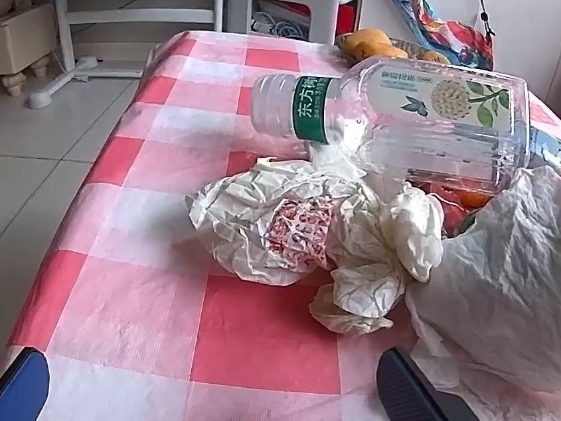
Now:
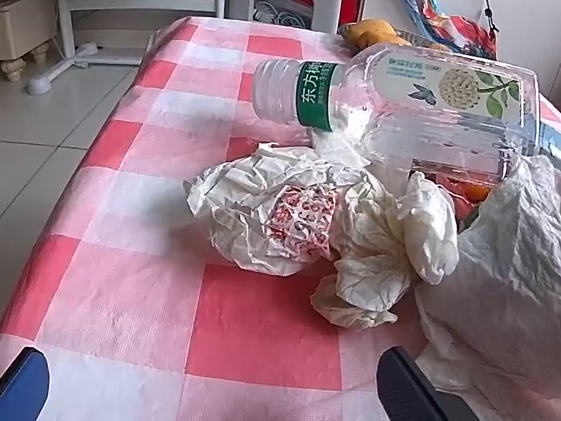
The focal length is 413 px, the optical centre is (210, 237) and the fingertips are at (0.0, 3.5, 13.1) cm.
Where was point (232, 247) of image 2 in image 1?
[233, 259]
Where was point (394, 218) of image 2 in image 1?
[387, 227]
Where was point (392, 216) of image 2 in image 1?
[386, 226]
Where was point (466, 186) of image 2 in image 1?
[461, 194]
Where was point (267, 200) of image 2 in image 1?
[265, 213]
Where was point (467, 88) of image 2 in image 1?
[458, 99]
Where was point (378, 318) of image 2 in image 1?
[374, 324]
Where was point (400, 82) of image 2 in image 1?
[393, 94]
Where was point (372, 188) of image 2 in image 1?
[367, 199]
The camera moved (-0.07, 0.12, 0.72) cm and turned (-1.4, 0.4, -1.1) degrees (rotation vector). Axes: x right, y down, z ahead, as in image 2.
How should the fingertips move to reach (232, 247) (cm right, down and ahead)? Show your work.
Same point in image 1: (233, 259)
Lens distortion: small
With the camera's turn undone = (233, 259) rotated by (1.4, -0.4, 1.1) degrees = (230, 249)
Disparity in x = 230 - 232 = -2 px, too small to triangulate
Estimated depth: about 16.1 cm
Right of the camera = (x - centre x) * depth / focal length = (232 - 210) * 16.1 / 413 = 0.9 cm
Down from the camera = (y - centre y) * depth / focal length = (247 - 237) * 16.1 / 413 = 0.4 cm
From the fingertips = (right, down, depth) - fingertips = (0.9, 0.4, 16.1) - (0.0, 3.5, 13.1) = (0.9, -3.1, 3.0) cm
Between the fingers? no
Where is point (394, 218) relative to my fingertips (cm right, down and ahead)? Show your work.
Same point in image 1: (387, 227)
Lens distortion: too large to triangulate
Estimated depth: about 14.1 cm
Right of the camera: about 6.7 cm
Down from the camera: about -0.7 cm
From the fingertips = (right, down, depth) - fingertips = (6.7, -0.7, 14.1) - (0.0, 3.5, 13.1) = (6.7, -4.2, 1.0) cm
Between the fingers? no
